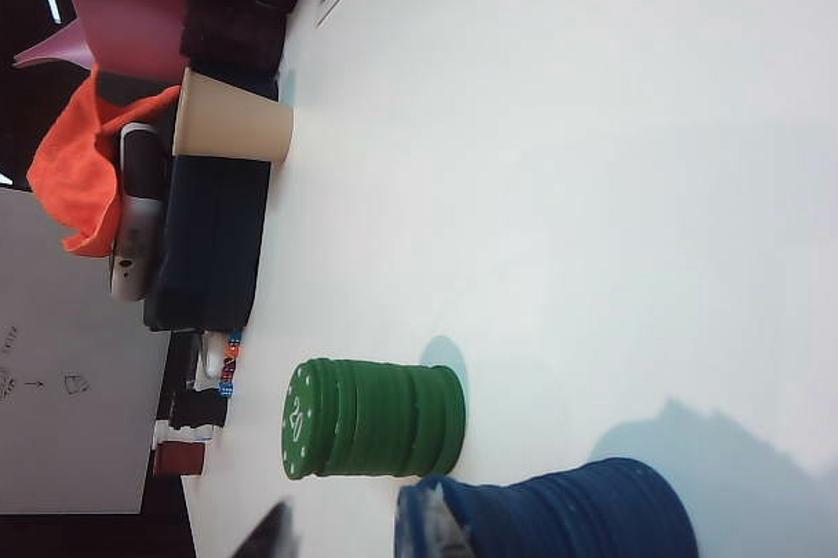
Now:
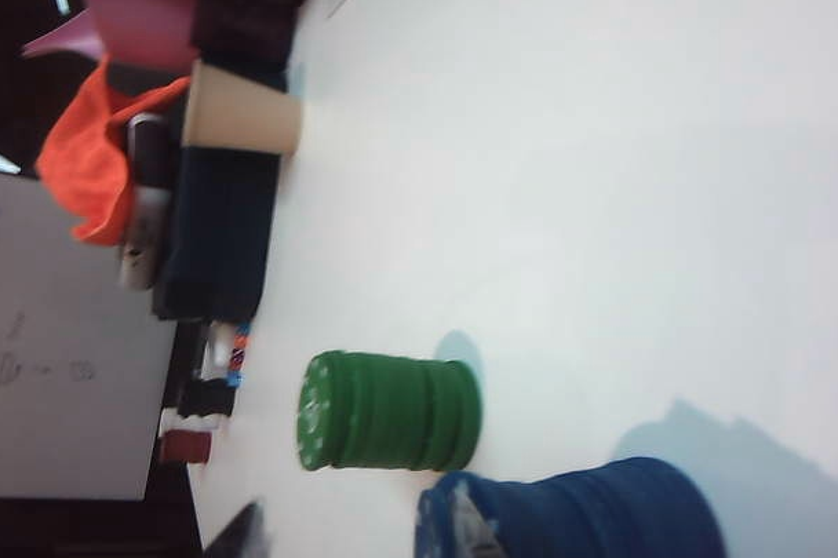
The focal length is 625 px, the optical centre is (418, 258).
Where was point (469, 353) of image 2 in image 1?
[454, 357]
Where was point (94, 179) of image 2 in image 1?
[84, 190]
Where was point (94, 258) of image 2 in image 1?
[87, 270]
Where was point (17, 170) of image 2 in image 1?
[7, 181]
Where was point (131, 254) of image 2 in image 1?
[122, 265]
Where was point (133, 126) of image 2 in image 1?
[122, 135]
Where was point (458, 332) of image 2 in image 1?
[444, 337]
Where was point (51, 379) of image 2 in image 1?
[45, 391]
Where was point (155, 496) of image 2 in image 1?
[149, 509]
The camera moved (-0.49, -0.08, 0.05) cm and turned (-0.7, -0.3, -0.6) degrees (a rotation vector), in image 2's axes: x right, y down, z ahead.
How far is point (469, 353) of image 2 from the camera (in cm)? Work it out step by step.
In image 1: (454, 357)
Lens distortion: small
Without the rotation = (454, 357) rotated by (0.7, 0.3, 0.6) degrees = (456, 350)
Parallax in x = 456 - 469 = -13 px
Pixels from centre = 456 - 418 = 38 px
Depth = (focal length * move right - pixels from centre * move ahead) / parallax = (625 * (-0.49) - 38 * 0.05) / (-13) = (-306.25 - 1.9) / (-13) = -308.15 / (-13) = 23.7 cm
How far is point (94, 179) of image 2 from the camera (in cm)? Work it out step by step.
In image 1: (84, 190)
Lens distortion: small
Without the rotation = (84, 190) rotated by (0.7, 0.3, 0.6) degrees = (88, 179)
Parallax in x = 88 - 94 = -6 px, too small to triangulate
Depth by eye: about 62.1 cm
